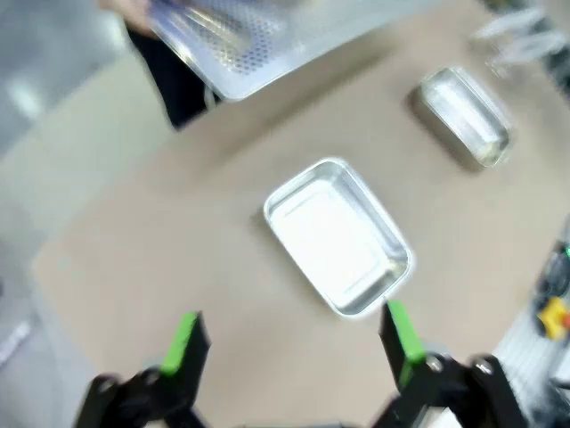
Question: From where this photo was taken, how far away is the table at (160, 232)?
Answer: Roughly 417 millimeters

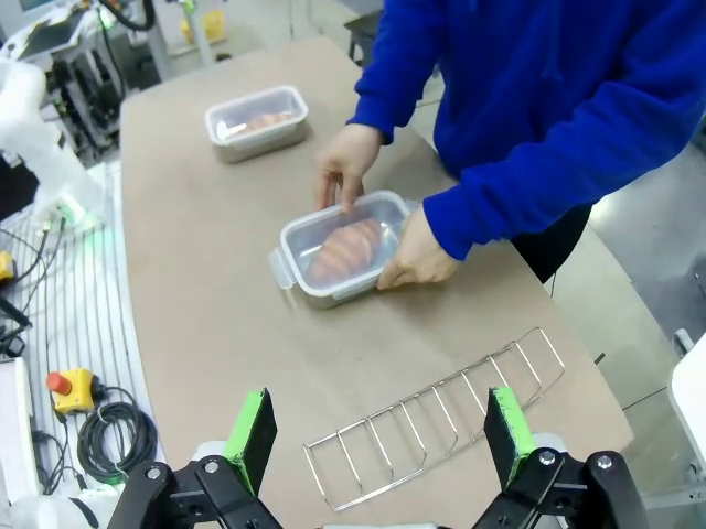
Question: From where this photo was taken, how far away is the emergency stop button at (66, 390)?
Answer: Roughly 558 millimeters

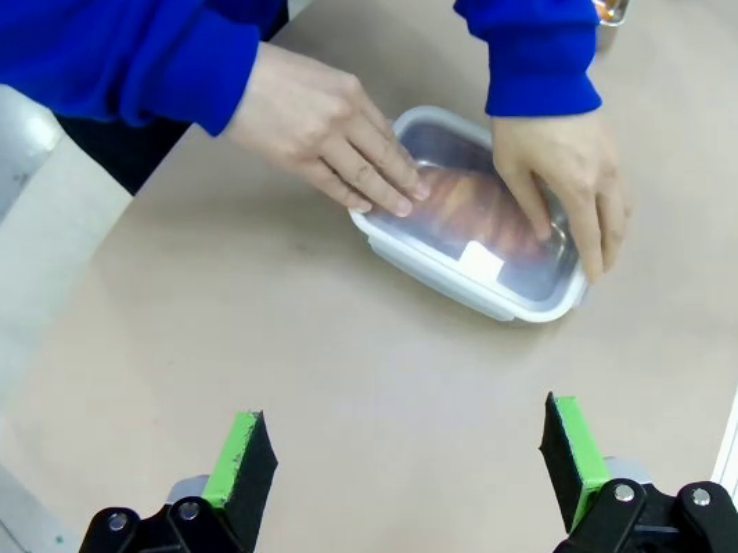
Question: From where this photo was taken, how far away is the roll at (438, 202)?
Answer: Roughly 405 millimeters

